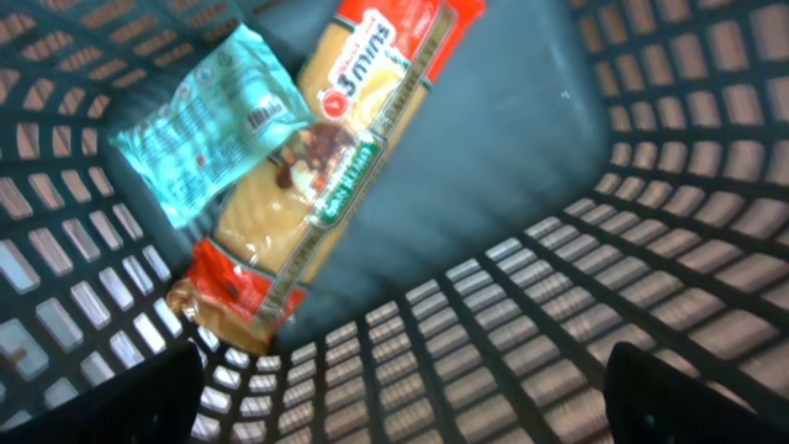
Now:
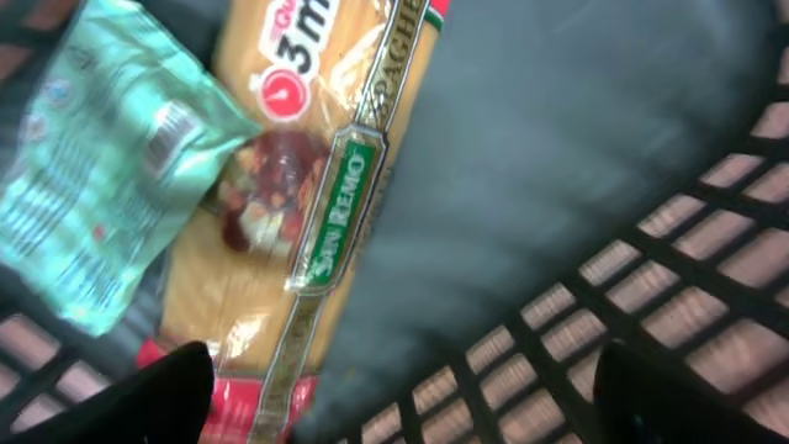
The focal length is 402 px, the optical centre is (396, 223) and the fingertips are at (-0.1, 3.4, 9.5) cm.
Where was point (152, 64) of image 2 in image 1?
[264, 72]
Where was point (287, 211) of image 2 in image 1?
[319, 170]
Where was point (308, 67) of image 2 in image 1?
[352, 93]
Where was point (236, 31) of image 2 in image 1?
[315, 65]
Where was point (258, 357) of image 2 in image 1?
[274, 264]
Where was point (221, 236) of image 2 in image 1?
[275, 178]
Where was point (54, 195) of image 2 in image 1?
[180, 131]
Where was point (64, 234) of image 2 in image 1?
[178, 156]
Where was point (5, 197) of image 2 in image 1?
[153, 126]
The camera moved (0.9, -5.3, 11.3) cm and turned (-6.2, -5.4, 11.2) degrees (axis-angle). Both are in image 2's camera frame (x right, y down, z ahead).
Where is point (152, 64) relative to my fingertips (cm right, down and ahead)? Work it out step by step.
Match in image 1: (264, 72)
Lens distortion: small
With the camera's turn undone = (264, 72) rotated by (6.2, 5.4, -11.2) degrees = (269, 52)
Shift in x = 269 - 152 = 117 px
Pixels from centre = 269 - 396 = -127 px
Depth = (focal length · move right - pixels from centre · move ahead) / shift = (402 · 0.9 - (-127) · 11.3) / 117 = (361.8 - (-1435.1)) / 117 = 1796.9 / 117 = 15.4 cm
Right of the camera ≈ -9.5 cm
Down from the camera ≈ -6.2 cm
Offset = (right, down, depth) - fingertips = (-9.5, -6.2, 15.4) - (-0.1, 3.4, 9.5) = (-9.4, -9.6, 5.9) cm
Between the fingers? no
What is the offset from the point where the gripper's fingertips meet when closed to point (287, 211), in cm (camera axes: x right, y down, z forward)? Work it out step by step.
Match in image 1: (319, 170)
Lens distortion: small
With the camera's turn undone = (319, 170) rotated by (6.2, 5.4, -11.2) degrees = (343, 139)
Shift in y = 139 - 211 = -72 px
Pixels from centre = 139 - 223 = -84 px
Depth = (focal length · move down - pixels from centre · move ahead) / shift = (402 · (-5.3) - (-84) · 11.3) / (-72) = (-2130.6 - (-949.2)) / (-72) = -1181.4 / (-72) = 16.4 cm
Right of the camera = (x - centre x) · depth / focal length = (287 - 396) · 16.4 / 402 = -4.4 cm
Down from the camera = (y - centre y) · depth / focal length = (211 - 223) · 16.4 / 402 = -0.5 cm
Offset = (right, down, depth) - fingertips = (-4.4, -0.5, 16.4) - (-0.1, 3.4, 9.5) = (-4.3, -3.9, 6.9) cm
Between the fingers? no
